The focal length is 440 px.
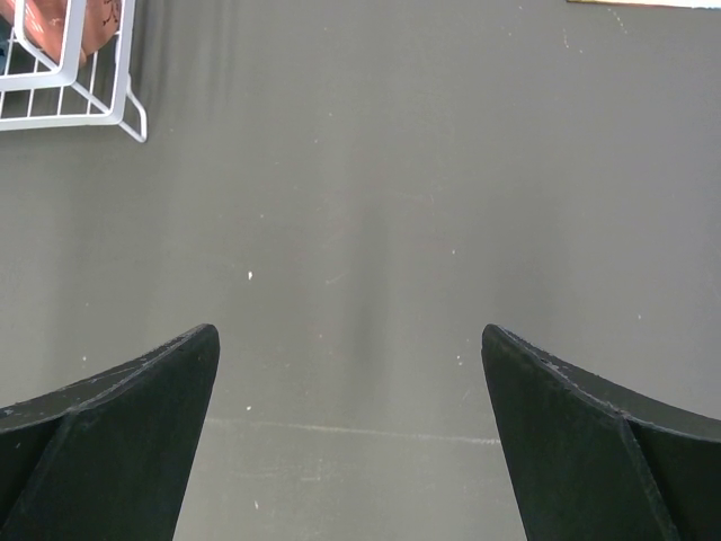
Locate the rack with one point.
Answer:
(68, 96)

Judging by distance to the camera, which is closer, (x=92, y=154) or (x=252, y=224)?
(x=252, y=224)

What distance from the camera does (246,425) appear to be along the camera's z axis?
34.6 cm

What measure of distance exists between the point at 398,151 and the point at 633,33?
0.753 feet

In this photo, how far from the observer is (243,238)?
374mm

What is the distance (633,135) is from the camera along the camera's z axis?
0.361 metres

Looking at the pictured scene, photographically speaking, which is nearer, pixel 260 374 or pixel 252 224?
pixel 260 374

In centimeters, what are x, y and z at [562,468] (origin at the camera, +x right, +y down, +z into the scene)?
(4.3, 4.1, 9.3)

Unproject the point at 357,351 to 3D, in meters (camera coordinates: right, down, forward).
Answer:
(-0.002, 0.060, 0.349)

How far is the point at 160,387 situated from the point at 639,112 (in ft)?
1.363

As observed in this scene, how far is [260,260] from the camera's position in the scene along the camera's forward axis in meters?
0.369

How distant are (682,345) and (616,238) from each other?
0.304 ft

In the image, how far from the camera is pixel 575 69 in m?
0.376

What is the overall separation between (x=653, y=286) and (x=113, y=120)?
0.450 m

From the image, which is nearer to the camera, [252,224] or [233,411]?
[233,411]

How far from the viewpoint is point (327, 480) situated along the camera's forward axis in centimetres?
33.3

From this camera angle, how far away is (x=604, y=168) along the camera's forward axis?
0.358 m

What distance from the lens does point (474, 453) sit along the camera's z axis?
327 mm
